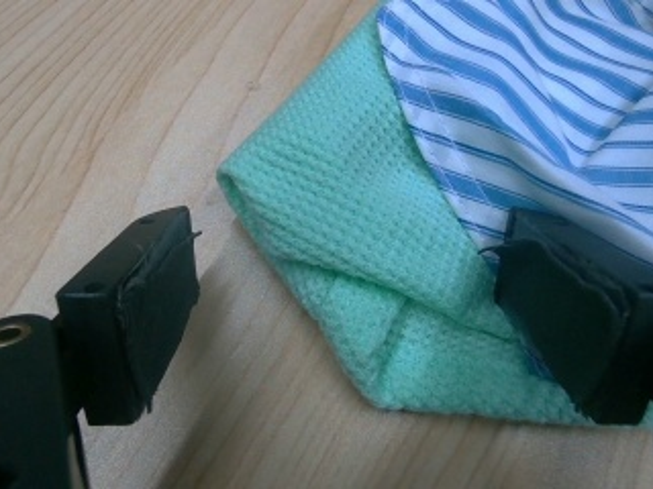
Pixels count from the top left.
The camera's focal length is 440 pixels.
| the surface at [231, 198] depth | 10 centimetres |
| the surface at [409, 76] vs the surface at [1, 104] farther | The surface at [1, 104] |
| nearer to lens (the surface at [15, 82] / the surface at [435, 443]) | The surface at [435, 443] |
| lens-to-surface at [523, 363] distance | 8 centimetres |
| depth reading for the surface at [609, 70] | 11 centimetres |
| the surface at [409, 76] to the surface at [523, 363] dist | 6 centimetres |
| the surface at [435, 443] → the surface at [1, 104] length | 15 centimetres |
